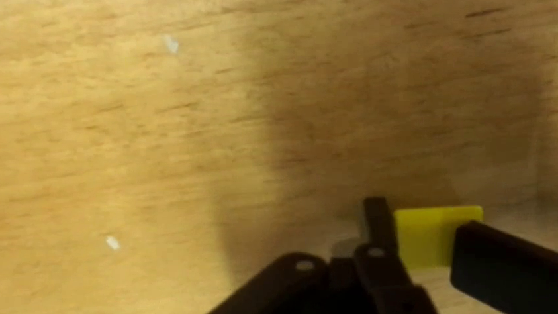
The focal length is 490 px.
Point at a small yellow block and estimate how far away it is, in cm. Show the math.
Pixel: (426, 224)
Edge pixels: (438, 208), (442, 265)
Apparent size = √((442 − 438)² + (265 − 208)²) = 57 px
True size ≈ 1.9 cm
Distance = focal length × true size / apparent size = 490 × 1.9 / 57 = 16.3 cm
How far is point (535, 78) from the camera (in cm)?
15.0
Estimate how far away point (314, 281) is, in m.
0.116
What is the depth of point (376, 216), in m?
0.151
